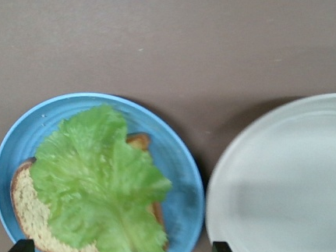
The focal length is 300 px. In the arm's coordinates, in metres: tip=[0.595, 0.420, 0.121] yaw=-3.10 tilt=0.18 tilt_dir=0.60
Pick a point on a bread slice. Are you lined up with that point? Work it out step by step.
Bread slice: pixel (33, 219)
Where the gripper would land: (149, 187)
Error right in the image ≈ -0.107 m
Error up in the image ≈ -0.037 m
Image right, in the arm's axes = (cos(yaw), sin(yaw)) = (cos(-3.10), sin(-3.10)) = (-0.999, -0.042)
Image up, in the arm's axes = (-sin(yaw), cos(yaw)) = (0.042, -0.999)
Move = error right × image right + error up × image up = -0.107 × (-0.999, -0.042) + (-0.037) × (0.042, -0.999) = (0.105, 0.041) m
Target = tip + move = (0.595, 0.420) + (0.105, 0.041) = (0.700, 0.461) m
Distance to move = √(0.105² + 0.041²) = 0.113 m
Lined up (within 0.02 m)? 0.113 ≥ 0.02, so no
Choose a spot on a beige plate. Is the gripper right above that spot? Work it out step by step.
Beige plate: pixel (308, 192)
Where the gripper would land: (149, 187)
Error right in the image ≈ 0.137 m
Error up in the image ≈ -0.011 m
Image right, in the arm's axes = (cos(yaw), sin(yaw)) = (cos(-3.10), sin(-3.10)) = (-0.999, -0.042)
Image up, in the arm's axes = (-sin(yaw), cos(yaw)) = (0.042, -0.999)
Move = error right × image right + error up × image up = 0.137 × (-0.999, -0.042) + (-0.011) × (0.042, -0.999) = (-0.137, 0.005) m
Target = tip + move = (0.595, 0.420) + (-0.137, 0.005) = (0.458, 0.425) m
Distance to move = √((-0.137)² + 0.005²) = 0.137 m
Lined up (within 0.02 m)? 0.137 ≥ 0.02, so no
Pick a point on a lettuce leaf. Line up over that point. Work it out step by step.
Lettuce leaf: pixel (104, 188)
Where the gripper would land: (149, 187)
Error right in the image ≈ -0.036 m
Error up in the image ≈ -0.001 m
Image right, in the arm's axes = (cos(yaw), sin(yaw)) = (cos(-3.10), sin(-3.10)) = (-0.999, -0.042)
Image up, in the arm's axes = (-sin(yaw), cos(yaw)) = (0.042, -0.999)
Move = error right × image right + error up × image up = -0.036 × (-0.999, -0.042) + (-0.001) × (0.042, -0.999) = (0.036, 0.003) m
Target = tip + move = (0.595, 0.420) + (0.036, 0.003) = (0.631, 0.423) m
Distance to move = √(0.036² + 0.003²) = 0.036 m
Lined up before the move (within 0.02 m)? 0.036 ≥ 0.02, so no
